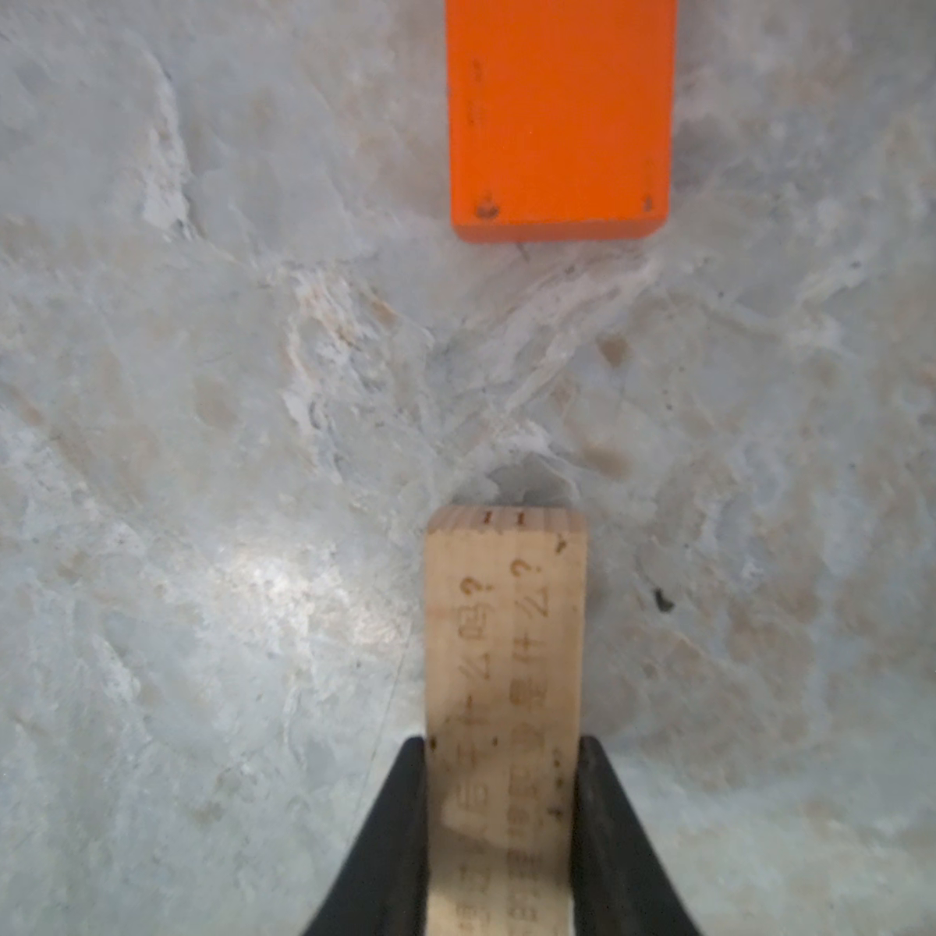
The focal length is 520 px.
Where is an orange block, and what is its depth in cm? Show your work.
Location: (558, 69)
Edge pixels: (448, 120), (670, 120)
Size in the image = 670 - 448 = 222 px
Physical size ≈ 2.9 cm
Depth = focal length * physical size / size in the image = 520 * 2.9 / 222 = 6.8 cm
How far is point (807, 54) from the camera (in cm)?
7.7
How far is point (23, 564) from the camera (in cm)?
10.6
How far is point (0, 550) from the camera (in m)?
0.106
